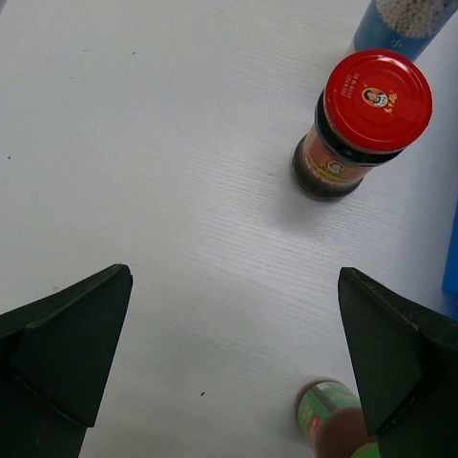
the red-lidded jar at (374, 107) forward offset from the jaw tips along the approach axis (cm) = 12
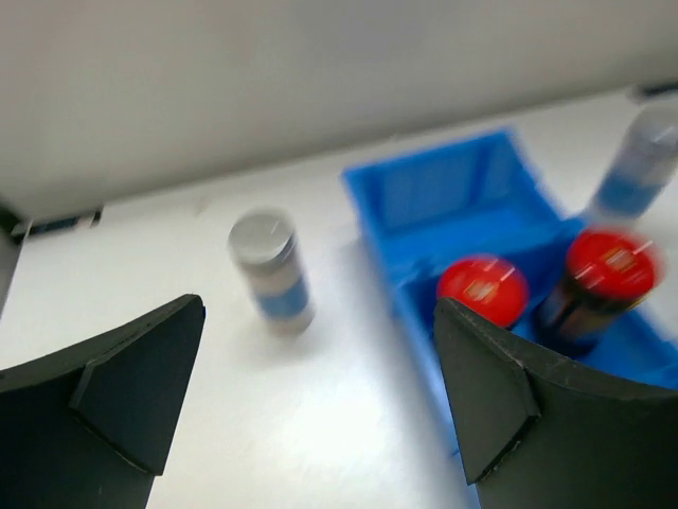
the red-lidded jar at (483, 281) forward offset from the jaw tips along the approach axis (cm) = 11
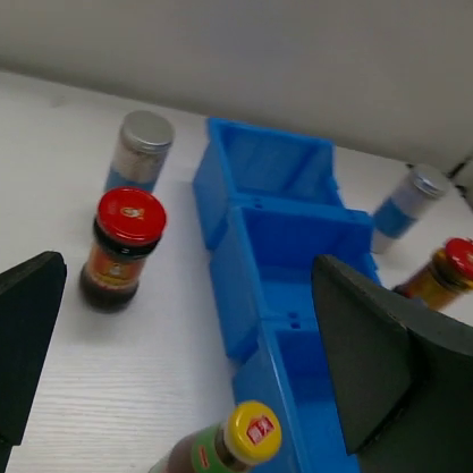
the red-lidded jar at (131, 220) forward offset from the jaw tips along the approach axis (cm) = 17
